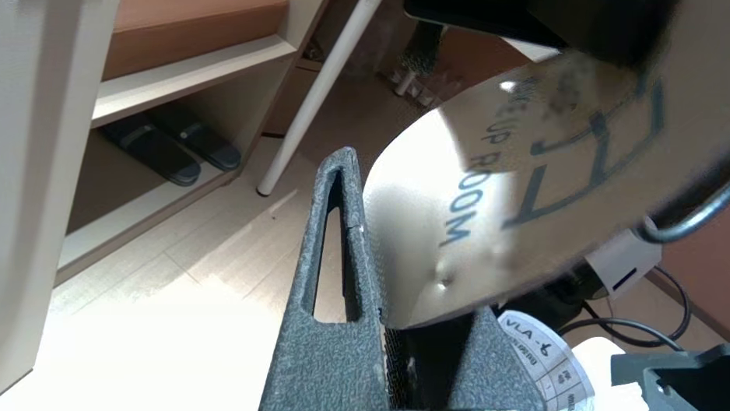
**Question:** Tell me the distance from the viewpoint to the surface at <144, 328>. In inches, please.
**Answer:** About 37.5 in from the camera.

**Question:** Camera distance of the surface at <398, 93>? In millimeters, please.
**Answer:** Roughly 2169 mm from the viewpoint.

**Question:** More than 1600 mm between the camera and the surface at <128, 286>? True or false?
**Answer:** false

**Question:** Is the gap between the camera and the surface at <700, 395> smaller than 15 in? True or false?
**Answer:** true

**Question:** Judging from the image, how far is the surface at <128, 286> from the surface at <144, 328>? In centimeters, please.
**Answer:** They're about 9.3 cm apart.

